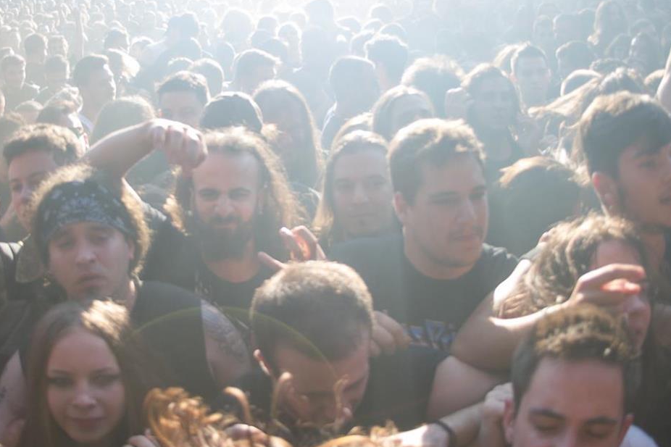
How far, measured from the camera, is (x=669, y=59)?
548 centimetres

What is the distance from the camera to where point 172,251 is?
3.54 meters

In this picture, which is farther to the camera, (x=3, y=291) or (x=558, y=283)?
(x=3, y=291)

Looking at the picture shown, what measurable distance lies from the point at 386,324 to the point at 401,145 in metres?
0.94

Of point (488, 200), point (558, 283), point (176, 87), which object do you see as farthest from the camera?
point (176, 87)

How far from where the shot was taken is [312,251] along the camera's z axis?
3475mm

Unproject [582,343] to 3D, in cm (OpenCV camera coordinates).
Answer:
(57, 28, 204)

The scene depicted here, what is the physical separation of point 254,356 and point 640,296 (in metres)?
1.24

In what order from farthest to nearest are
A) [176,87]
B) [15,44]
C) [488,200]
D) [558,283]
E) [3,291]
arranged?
1. [15,44]
2. [176,87]
3. [488,200]
4. [3,291]
5. [558,283]

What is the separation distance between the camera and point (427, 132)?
3388 millimetres

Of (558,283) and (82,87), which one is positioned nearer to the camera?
(558,283)

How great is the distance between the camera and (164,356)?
2.70m

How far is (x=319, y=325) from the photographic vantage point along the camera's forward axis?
2.49 meters

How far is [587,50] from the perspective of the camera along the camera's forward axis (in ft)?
30.2

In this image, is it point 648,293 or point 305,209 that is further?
point 305,209

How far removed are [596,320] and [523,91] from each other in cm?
550

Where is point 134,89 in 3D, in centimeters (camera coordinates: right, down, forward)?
(-206, -137, 843)

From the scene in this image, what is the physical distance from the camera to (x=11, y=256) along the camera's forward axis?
3.34 metres

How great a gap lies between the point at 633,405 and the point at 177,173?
2556 mm

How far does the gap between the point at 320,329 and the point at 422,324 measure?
733mm

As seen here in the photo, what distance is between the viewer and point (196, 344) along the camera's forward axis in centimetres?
282

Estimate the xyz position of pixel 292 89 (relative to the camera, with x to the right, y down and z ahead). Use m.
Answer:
(-0.28, -0.86, 5.38)

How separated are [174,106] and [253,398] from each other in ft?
10.0
